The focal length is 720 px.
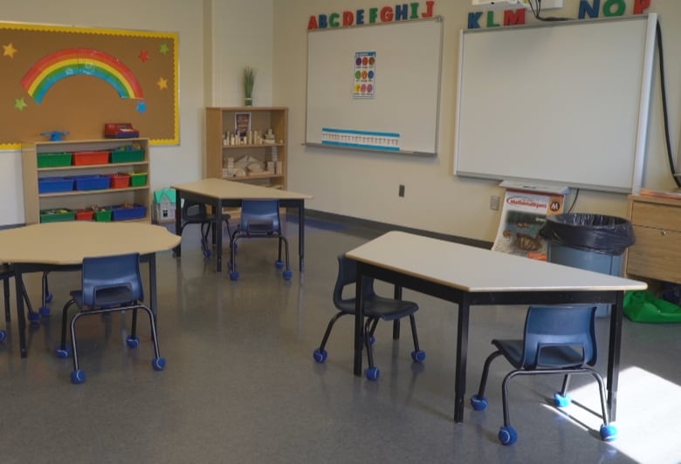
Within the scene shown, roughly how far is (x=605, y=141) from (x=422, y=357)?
293 centimetres

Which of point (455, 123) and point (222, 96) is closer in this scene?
point (455, 123)

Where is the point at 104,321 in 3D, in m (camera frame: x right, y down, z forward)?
(-1.62, 0.61, 4.95)

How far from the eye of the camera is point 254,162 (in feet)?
30.7

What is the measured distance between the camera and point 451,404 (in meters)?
3.79

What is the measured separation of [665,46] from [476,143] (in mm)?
1970

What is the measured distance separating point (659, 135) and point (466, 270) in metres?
3.07

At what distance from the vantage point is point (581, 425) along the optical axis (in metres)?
3.60

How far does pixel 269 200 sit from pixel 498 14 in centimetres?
284

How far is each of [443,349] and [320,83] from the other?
5.03 meters

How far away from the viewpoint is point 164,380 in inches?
157

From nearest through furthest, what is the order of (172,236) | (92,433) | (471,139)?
(92,433) → (172,236) → (471,139)

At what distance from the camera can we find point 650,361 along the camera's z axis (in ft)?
14.8

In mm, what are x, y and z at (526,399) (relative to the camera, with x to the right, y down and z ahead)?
(999, 901, 3877)

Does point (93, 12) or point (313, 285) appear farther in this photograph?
point (93, 12)

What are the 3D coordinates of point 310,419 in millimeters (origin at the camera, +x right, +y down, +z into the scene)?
(-148, 925, 3559)

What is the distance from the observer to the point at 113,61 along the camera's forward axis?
8.13m

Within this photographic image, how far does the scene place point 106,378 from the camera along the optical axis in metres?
4.01

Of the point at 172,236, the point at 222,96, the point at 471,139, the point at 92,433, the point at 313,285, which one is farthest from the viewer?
the point at 222,96

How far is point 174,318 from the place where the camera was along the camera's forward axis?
16.5 ft

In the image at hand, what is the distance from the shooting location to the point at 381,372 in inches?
164

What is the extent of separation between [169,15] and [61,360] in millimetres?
5464

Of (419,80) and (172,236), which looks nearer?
(172,236)
